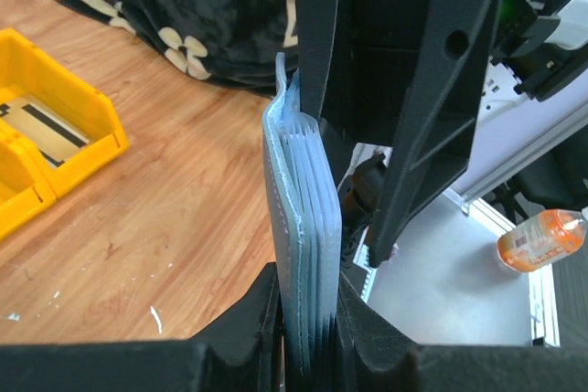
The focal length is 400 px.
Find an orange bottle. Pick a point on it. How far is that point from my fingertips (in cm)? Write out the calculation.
Where the fingertips would meet: at (310, 272), depth ≈ 14.9 cm
Orange bottle: at (549, 237), depth ≈ 79.1 cm
Forward = object depth - fingertip depth = 79.1 - 14.9 = 64.2 cm
Right of the fingertips ≈ 47.8 cm
Down from the fingertips ≈ 0.9 cm
Distance = √(forward² + right² + down²) = √(64.2² + 47.8² + 0.9²) = 80.0 cm
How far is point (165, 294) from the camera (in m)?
0.48
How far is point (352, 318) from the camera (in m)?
0.10
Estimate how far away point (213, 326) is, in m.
0.09
